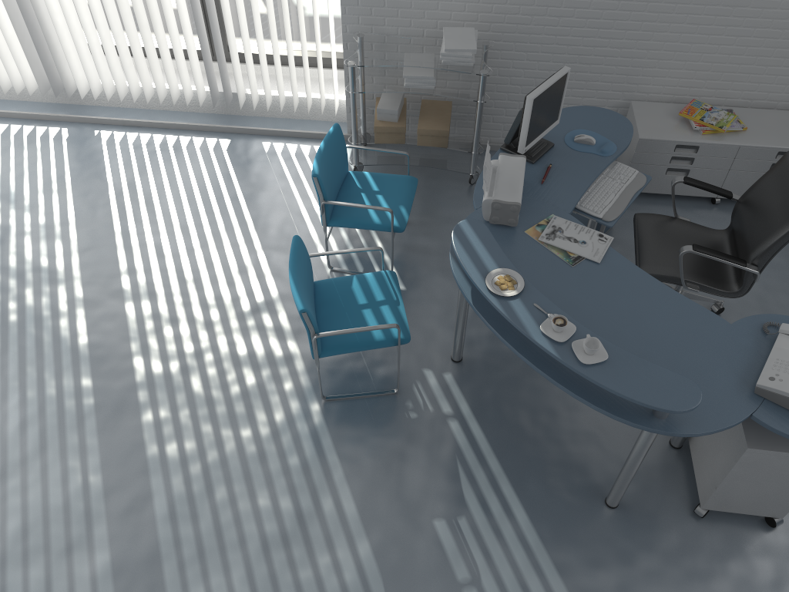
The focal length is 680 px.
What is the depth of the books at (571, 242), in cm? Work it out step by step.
Edge pixels: (545, 227), (606, 250)
Real size ≈ 30.8 cm
Size in the image = √((606 − 545)² + (250 − 227)²) = 65 px
Depth = focal length × real size ÷ size in the image = 680 × 30.8 ÷ 65 = 322.2 cm
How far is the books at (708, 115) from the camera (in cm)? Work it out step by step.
Edge pixels: (682, 109), (746, 128)
Real size ≈ 42.0 cm
Size in the image = √((746 − 682)² + (128 − 109)²) = 67 px
Depth = focal length × real size ÷ size in the image = 680 × 42.0 ÷ 67 = 426.3 cm
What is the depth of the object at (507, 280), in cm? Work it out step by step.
Edge pixels: (485, 282), (524, 282)
Real size ≈ 16.0 cm
Size in the image = 524 − 485 = 39 px
Depth = focal length × real size ÷ size in the image = 680 × 16.0 ÷ 39 = 279.0 cm
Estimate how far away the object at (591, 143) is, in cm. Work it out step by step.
Edge pixels: (564, 138), (617, 148)
Real size ≈ 29.3 cm
Size in the image = √((617 − 564)² + (148 − 138)²) = 54 px
Depth = focal length × real size ÷ size in the image = 680 × 29.3 ÷ 54 = 369.0 cm
